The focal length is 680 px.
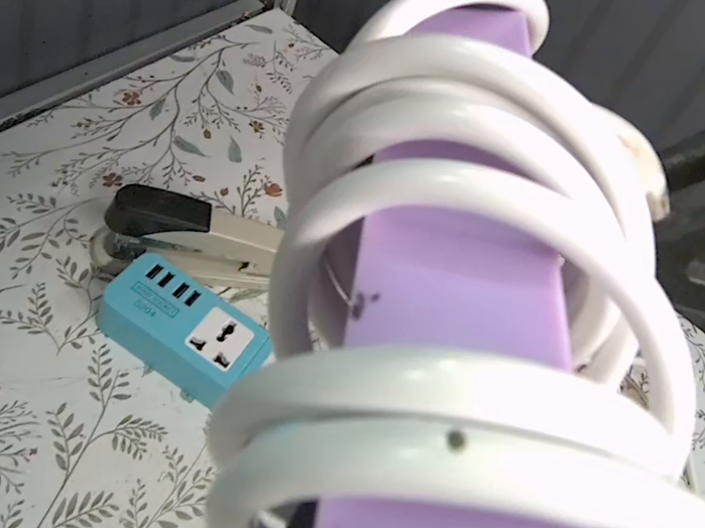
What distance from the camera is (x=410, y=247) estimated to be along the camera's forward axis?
9.9cm

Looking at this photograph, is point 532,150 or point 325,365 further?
point 532,150

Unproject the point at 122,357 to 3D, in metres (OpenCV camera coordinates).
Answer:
(-0.145, 0.051, 0.484)

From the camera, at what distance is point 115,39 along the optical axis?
66.0cm

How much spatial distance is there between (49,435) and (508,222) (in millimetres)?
411

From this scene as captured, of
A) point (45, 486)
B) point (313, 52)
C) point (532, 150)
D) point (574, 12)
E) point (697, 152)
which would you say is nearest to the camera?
point (532, 150)

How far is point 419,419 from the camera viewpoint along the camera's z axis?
0.07 metres

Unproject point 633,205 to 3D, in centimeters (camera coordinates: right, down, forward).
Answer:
(4.7, -0.9, 10.8)

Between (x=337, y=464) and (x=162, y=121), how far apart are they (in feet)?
1.90

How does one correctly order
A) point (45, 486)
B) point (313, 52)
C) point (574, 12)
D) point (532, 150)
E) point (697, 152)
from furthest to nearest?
point (313, 52) > point (574, 12) > point (45, 486) > point (697, 152) > point (532, 150)

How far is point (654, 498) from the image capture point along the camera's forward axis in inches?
2.88

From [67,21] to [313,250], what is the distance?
57.6cm

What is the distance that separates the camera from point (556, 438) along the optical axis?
2.91 inches

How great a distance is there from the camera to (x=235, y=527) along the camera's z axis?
0.08 m

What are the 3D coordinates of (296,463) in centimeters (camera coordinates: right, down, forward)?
(-0.5, 1.8, 7.5)

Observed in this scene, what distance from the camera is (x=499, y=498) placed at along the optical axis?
7.0 centimetres

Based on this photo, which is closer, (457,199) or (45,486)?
(457,199)

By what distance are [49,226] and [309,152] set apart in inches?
17.87

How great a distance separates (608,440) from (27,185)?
53.5cm

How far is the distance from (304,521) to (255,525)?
1.2cm

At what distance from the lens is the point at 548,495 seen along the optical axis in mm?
70

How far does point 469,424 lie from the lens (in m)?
0.07
